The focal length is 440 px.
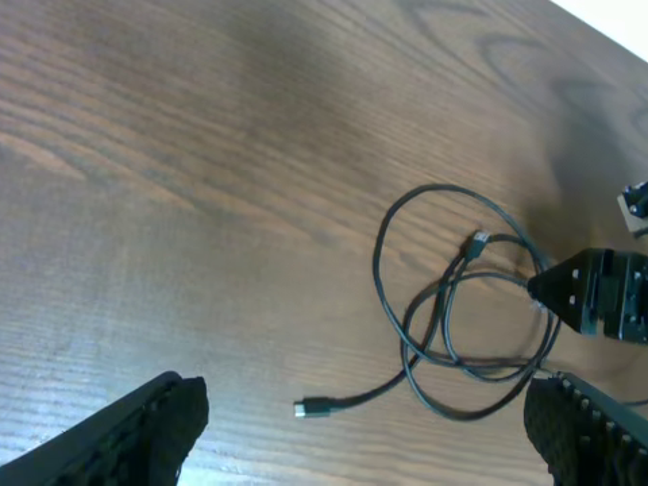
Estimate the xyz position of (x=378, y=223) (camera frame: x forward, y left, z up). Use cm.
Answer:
(37.5, -4.8, 1.7)

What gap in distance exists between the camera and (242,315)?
1.083ft

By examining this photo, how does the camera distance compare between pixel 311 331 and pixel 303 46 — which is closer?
pixel 311 331

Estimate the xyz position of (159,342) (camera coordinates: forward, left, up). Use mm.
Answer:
(311, 110, -68)

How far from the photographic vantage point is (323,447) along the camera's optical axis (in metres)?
0.34

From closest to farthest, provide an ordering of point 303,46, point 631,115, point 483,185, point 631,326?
1. point 631,326
2. point 303,46
3. point 483,185
4. point 631,115

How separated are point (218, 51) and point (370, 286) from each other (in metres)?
0.22

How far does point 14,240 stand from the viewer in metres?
0.29

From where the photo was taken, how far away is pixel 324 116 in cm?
37.0

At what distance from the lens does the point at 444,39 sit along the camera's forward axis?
16.63 inches

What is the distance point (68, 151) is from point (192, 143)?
0.08 meters

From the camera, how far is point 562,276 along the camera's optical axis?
0.34 meters

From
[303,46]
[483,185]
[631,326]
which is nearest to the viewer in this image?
[631,326]

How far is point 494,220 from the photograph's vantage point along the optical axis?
1.370 ft

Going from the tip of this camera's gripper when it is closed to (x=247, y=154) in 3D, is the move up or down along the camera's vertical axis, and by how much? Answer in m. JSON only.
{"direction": "up", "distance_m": 0.102}

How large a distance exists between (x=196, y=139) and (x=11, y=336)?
171 mm

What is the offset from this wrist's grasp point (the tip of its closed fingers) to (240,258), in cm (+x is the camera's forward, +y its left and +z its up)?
(24.0, 7.0, 2.2)

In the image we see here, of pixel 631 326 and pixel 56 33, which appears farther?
pixel 56 33

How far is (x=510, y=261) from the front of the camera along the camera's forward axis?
1.374ft

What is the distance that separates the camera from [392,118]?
1.286ft

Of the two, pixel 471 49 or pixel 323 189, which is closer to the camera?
pixel 323 189

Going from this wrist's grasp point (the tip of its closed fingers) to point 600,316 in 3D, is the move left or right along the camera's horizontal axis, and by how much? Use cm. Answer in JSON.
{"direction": "right", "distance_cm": 19.7}

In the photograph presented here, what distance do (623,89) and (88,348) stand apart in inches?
24.51

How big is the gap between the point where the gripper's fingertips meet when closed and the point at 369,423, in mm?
282

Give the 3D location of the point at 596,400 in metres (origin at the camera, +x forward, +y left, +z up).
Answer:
(0.076, -0.051, -0.029)

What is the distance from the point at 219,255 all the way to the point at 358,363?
13.9 cm

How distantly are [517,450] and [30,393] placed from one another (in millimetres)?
393
